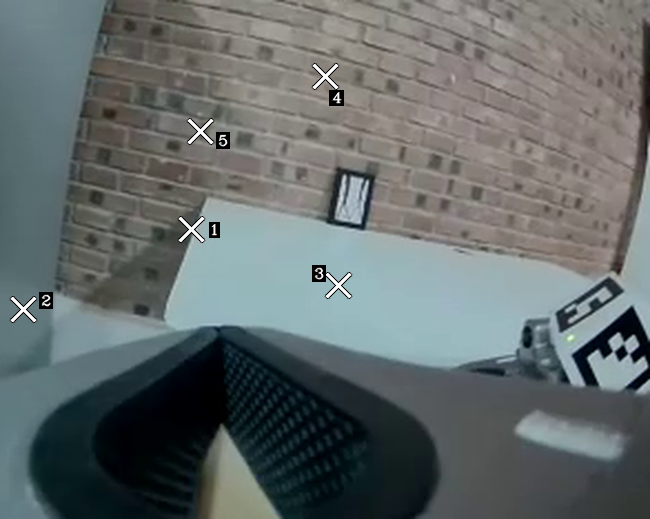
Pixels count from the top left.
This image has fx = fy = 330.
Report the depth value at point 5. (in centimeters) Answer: Estimated at 74.6 cm.
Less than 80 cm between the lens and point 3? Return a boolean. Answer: true
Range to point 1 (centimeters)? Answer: It's 82.7 cm away.
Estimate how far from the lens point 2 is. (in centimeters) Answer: The camera is 54.7 cm from point 2.
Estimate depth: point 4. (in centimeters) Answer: Approximately 79.5 cm.
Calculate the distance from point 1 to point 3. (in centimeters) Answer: About 48.1 cm apart.
